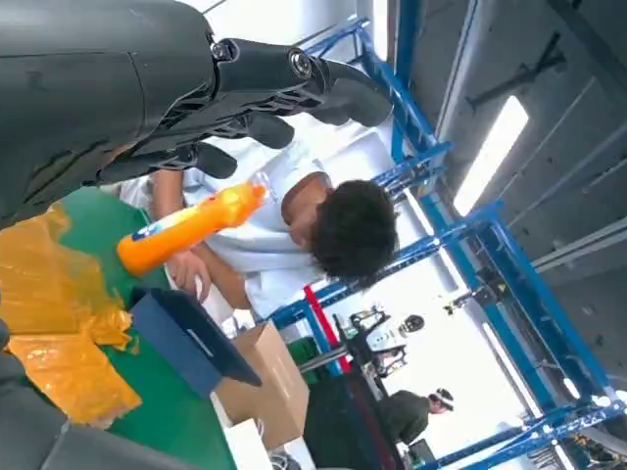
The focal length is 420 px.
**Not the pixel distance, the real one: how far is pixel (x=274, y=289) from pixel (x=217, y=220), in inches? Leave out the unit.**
17.9

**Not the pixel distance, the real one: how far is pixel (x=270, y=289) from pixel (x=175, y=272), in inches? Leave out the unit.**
13.0

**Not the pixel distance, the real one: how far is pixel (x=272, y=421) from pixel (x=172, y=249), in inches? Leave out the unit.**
15.9

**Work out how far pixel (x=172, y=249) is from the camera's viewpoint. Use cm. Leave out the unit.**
74.8

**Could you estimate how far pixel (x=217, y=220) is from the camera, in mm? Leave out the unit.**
741

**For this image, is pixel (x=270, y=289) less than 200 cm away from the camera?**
Yes.

